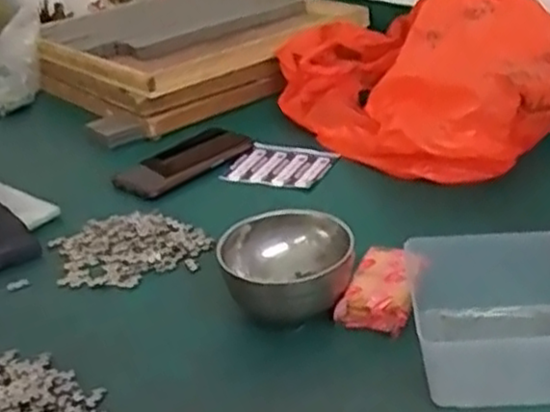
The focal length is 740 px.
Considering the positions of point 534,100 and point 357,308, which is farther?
point 534,100

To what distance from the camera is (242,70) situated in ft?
3.290

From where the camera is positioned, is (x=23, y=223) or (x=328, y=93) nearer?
(x=23, y=223)

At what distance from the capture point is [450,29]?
796mm

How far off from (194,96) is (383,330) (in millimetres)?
518

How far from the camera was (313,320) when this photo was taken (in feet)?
1.921

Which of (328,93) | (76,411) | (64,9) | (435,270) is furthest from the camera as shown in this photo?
(64,9)

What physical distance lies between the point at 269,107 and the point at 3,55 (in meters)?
0.408

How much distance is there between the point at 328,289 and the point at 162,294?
168 millimetres

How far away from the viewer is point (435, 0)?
0.823 meters

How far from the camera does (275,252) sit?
0.622 m

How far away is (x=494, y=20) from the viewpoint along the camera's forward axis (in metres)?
0.775

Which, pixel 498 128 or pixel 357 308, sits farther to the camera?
pixel 498 128

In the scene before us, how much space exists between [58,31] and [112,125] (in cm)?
34.9

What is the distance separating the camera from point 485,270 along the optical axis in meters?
0.577

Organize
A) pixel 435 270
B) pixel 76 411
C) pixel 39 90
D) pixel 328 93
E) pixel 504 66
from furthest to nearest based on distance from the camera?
1. pixel 39 90
2. pixel 328 93
3. pixel 504 66
4. pixel 435 270
5. pixel 76 411

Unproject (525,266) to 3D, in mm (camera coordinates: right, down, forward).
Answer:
(198, 48, 570)

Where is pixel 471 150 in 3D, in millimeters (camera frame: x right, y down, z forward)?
(197, -55, 725)

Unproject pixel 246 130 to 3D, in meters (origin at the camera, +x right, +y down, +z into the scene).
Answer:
(-0.038, -0.102, 0.992)

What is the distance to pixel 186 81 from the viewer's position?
0.971 m

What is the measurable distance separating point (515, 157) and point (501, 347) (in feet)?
1.102

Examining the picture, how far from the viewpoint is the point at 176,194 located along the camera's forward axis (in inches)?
32.94

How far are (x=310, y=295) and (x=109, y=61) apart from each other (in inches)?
24.40
